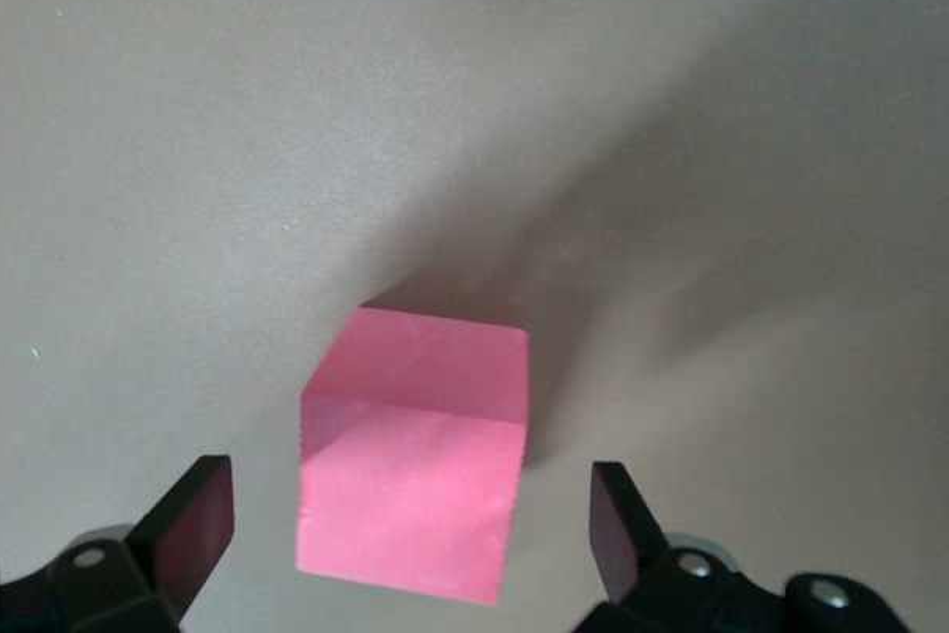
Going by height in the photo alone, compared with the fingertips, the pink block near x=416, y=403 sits higher.
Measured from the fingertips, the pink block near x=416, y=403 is 2.7cm away.
